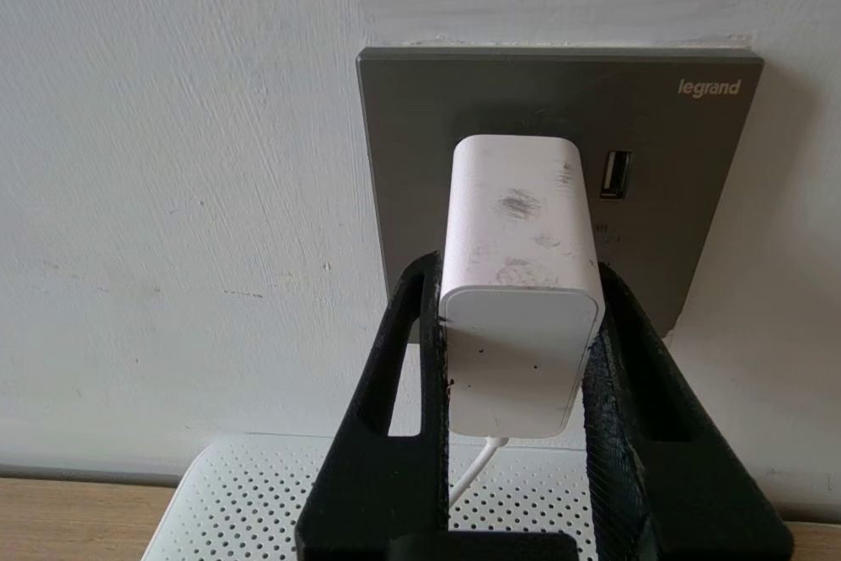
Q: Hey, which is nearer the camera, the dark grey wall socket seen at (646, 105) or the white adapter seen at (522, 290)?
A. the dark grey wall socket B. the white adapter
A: B.
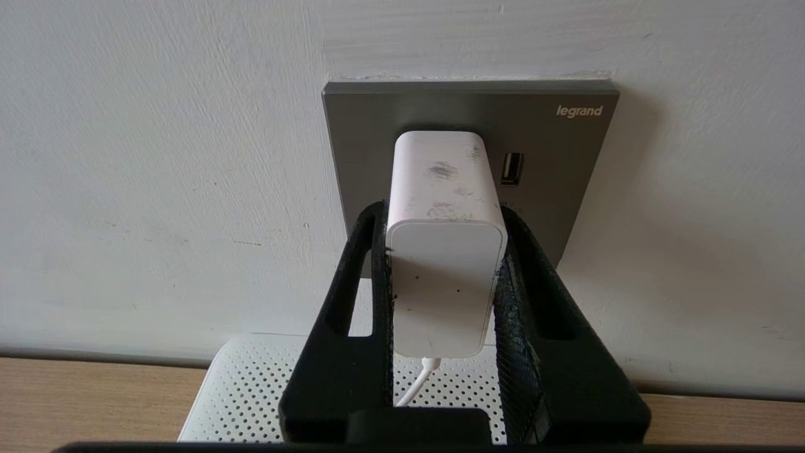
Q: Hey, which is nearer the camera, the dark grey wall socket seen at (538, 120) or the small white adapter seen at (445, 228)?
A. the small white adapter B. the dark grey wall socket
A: A.
